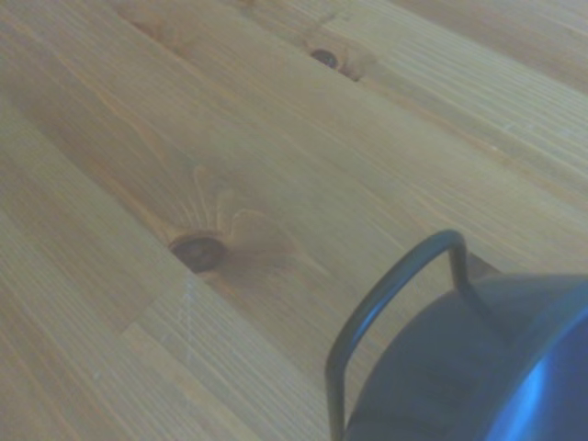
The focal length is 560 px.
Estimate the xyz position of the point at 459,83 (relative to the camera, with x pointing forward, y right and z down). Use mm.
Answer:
(306, 90, -76)

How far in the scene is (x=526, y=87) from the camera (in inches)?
11.69

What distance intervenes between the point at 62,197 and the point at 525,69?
263mm

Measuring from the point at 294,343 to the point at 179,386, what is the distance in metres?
0.056

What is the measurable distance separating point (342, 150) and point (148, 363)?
0.145 m

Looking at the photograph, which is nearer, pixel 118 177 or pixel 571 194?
pixel 571 194

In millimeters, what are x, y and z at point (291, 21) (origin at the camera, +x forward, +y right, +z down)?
(351, 0, -125)

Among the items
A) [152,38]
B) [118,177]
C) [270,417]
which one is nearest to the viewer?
[270,417]

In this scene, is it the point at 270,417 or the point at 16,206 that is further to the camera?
the point at 16,206

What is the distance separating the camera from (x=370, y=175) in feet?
0.950

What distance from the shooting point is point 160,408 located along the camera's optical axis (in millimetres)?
255

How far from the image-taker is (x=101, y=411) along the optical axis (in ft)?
0.851

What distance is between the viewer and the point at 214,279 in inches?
10.98

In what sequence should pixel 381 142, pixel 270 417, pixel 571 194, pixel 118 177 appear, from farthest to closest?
pixel 118 177, pixel 381 142, pixel 571 194, pixel 270 417

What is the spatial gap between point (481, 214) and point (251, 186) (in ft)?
0.383

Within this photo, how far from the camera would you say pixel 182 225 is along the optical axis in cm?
29.7

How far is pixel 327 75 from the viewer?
0.325 m

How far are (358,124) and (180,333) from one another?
143 millimetres

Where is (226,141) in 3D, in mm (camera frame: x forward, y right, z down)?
(317, -37, -47)

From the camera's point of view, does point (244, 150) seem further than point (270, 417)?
Yes

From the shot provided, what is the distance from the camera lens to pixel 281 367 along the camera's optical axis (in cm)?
25.2

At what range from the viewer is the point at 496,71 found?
0.305m
